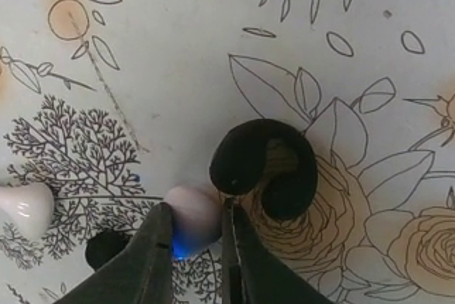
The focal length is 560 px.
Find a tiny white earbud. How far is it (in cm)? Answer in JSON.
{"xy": [27, 204], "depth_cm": 16.6}
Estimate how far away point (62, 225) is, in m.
0.180
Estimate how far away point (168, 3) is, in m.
0.136
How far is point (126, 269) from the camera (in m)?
0.099
